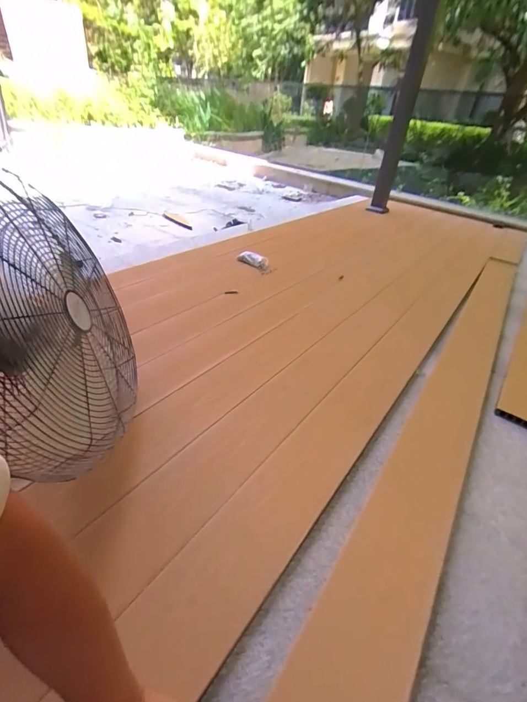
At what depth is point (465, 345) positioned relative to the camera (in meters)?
1.188

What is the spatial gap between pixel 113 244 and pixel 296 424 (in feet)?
5.260

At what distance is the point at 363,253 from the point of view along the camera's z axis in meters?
1.775

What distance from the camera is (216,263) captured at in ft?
5.274

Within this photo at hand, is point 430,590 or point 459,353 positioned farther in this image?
point 459,353

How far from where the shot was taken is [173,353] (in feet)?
3.282

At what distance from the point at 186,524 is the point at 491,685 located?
0.497m

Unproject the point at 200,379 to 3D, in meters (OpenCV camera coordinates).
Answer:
(-0.169, 0.076, 0.921)

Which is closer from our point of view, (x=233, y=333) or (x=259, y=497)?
(x=259, y=497)

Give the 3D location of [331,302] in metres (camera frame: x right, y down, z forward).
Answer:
(0.270, -0.191, 1.366)

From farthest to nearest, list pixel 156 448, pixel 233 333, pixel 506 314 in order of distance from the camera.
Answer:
pixel 506 314 > pixel 233 333 > pixel 156 448

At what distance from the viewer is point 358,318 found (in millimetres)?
1268

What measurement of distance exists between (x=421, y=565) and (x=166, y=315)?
3.138 feet

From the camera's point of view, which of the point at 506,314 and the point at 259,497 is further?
the point at 506,314

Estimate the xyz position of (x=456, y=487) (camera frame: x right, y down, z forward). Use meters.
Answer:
(0.376, 0.266, 0.673)

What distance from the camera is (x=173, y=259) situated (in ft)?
5.333

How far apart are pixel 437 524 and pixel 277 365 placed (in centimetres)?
54.5

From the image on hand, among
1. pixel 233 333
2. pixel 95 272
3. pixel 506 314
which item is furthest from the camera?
pixel 506 314

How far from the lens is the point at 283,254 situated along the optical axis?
1.702m

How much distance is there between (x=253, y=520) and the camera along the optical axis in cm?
62.4

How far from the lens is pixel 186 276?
1472mm

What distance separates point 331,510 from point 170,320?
29.77 inches

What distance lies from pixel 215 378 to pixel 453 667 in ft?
2.307
